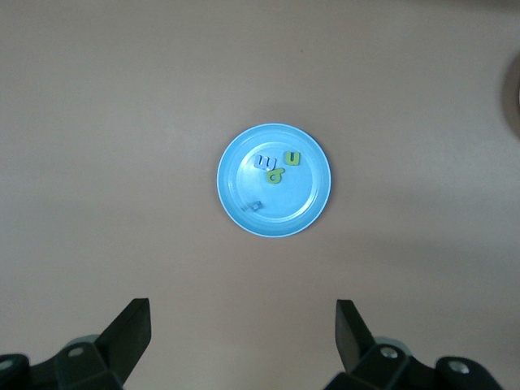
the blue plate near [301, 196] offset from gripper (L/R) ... 8cm right.
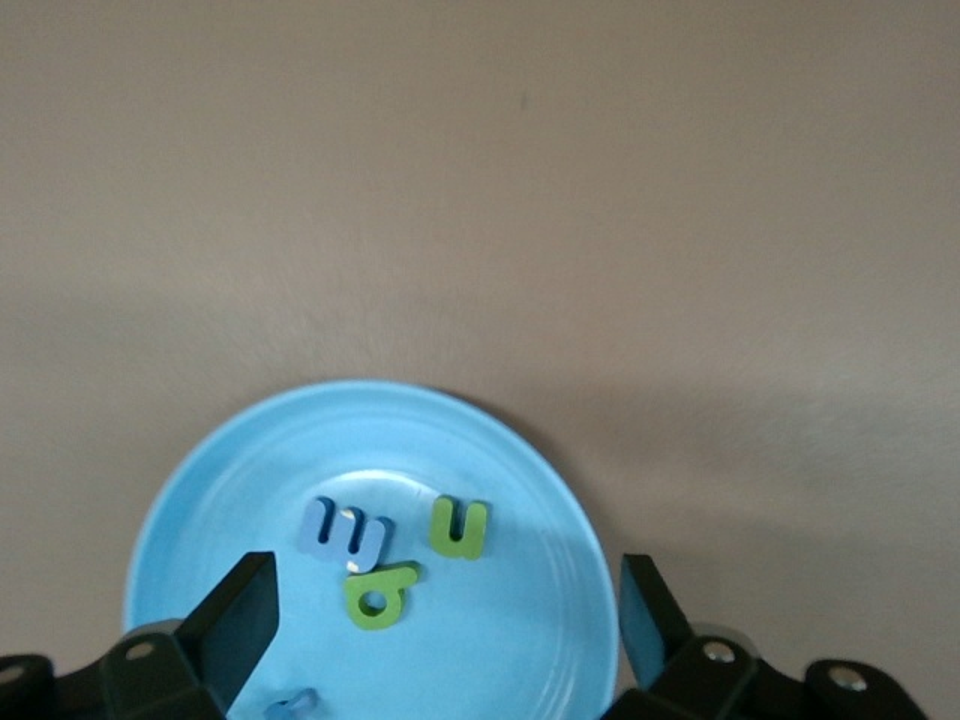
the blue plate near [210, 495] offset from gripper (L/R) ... 11cm left.
